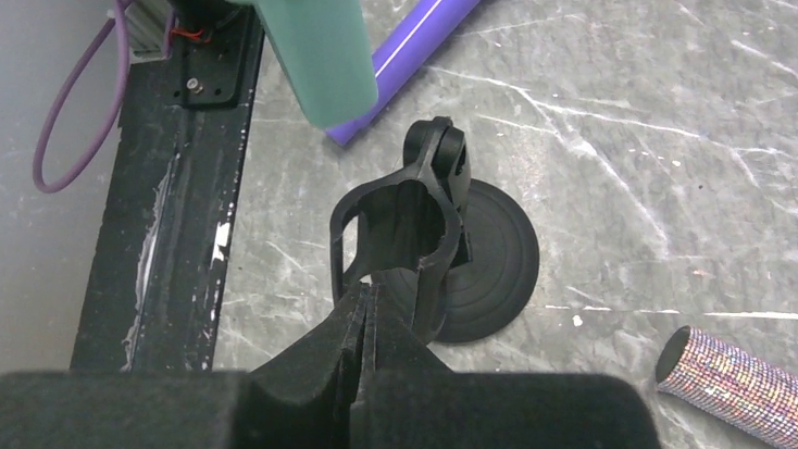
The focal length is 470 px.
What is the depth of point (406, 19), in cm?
35.7
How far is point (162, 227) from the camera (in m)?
0.384
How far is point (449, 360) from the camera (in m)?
0.315
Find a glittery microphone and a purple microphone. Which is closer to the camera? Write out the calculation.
Glittery microphone: pixel (738, 388), depth ~ 24.5 cm
Purple microphone: pixel (396, 52), depth ~ 35.1 cm
Depths: 24.5 < 35.1
Answer: glittery microphone
